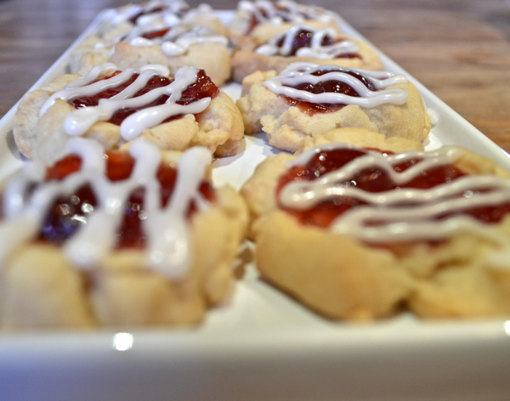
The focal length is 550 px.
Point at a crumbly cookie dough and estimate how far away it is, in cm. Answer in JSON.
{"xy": [165, 135], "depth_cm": 14.0}
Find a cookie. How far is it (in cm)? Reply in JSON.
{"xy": [129, 112], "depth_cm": 14.4}
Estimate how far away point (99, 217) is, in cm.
10.8
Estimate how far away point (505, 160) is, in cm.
14.1
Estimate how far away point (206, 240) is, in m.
0.110
